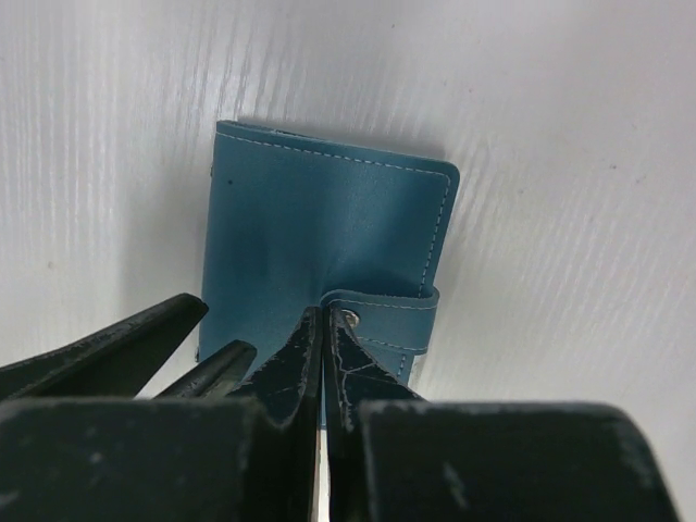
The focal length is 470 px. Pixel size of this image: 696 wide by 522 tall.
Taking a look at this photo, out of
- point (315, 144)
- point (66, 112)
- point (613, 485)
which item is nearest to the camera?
point (613, 485)

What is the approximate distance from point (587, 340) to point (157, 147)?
16.8cm

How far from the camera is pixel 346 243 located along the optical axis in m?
0.148

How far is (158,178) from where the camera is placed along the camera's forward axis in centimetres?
16.6

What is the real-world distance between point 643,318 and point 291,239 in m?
0.125

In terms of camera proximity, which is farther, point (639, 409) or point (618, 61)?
point (639, 409)

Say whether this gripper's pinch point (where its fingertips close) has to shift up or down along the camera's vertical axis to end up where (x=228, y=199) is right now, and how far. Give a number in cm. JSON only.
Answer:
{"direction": "up", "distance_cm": 3.7}

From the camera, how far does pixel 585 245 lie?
161mm

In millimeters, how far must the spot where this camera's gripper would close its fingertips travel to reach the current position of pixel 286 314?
17

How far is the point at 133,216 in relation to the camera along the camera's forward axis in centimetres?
17.2

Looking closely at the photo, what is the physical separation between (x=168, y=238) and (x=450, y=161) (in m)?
0.105

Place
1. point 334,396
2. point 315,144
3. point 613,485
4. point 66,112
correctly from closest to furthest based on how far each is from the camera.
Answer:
point 613,485 → point 334,396 → point 315,144 → point 66,112

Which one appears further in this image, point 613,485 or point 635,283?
point 635,283

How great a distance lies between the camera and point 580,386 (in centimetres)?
17.9

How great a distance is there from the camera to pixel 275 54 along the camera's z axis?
5.84 inches

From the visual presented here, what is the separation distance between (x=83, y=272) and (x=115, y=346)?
75 millimetres

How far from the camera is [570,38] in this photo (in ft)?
0.461

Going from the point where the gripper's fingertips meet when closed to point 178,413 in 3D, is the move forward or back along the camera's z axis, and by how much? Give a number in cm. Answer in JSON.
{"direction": "back", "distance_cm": 11.6}

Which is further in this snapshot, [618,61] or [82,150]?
[82,150]

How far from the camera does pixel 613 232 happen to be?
158 millimetres

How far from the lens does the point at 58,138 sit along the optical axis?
0.537 ft

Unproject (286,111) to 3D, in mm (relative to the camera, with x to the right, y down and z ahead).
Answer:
(-20, -49, 154)

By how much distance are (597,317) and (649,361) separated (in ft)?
0.088

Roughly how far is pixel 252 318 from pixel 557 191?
0.110 m

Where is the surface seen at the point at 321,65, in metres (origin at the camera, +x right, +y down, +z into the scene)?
(-0.009, -0.062, 0.149)

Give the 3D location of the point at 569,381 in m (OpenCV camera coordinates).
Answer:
(0.082, 0.045, 0.179)

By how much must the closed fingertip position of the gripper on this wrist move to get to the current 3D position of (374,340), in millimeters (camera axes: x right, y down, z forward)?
(17, 10, 9)
